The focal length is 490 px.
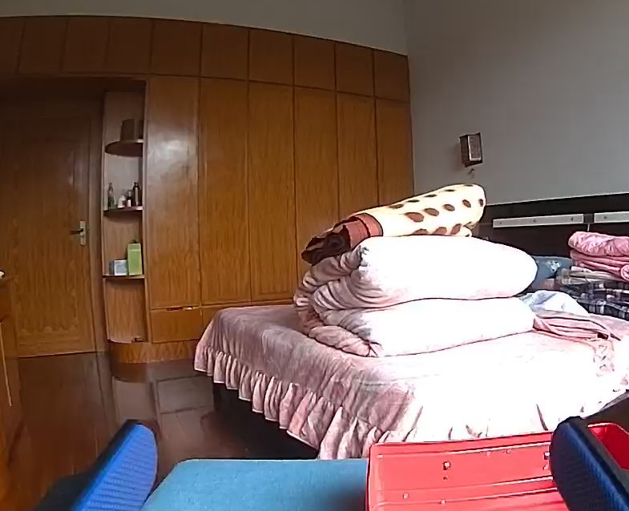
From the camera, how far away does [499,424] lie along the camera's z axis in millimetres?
1069

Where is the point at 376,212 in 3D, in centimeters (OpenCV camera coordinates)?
(17.2, -11.9, 135.4)

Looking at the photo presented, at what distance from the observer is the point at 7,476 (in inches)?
53.93

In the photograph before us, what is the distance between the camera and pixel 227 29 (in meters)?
3.572

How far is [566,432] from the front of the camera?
9.7cm

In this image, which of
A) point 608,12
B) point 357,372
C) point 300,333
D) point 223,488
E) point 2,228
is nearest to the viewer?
point 223,488

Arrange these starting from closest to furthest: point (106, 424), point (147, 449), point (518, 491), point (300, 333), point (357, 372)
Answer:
point (147, 449) < point (518, 491) < point (357, 372) < point (300, 333) < point (106, 424)

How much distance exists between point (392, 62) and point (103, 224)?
2.830 metres

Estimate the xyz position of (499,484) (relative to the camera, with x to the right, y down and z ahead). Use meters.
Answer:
(0.176, 0.220, 0.413)

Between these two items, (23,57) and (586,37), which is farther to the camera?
(23,57)

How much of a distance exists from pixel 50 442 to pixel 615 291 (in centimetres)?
244.7

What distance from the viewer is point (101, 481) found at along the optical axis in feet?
0.285

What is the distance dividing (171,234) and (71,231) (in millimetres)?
924

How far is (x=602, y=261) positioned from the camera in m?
1.706

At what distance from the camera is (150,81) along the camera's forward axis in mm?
3329

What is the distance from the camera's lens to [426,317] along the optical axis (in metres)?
1.305

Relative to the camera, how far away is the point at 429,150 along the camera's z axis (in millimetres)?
4052

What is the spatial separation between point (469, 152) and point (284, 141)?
1429 mm

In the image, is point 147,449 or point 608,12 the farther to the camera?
point 608,12

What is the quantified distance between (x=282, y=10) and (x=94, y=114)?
175.7 cm

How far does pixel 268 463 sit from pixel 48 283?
3.600 m

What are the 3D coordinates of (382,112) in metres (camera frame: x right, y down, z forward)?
(0.579, -1.252, 4.152)

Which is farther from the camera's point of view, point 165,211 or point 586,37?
point 165,211
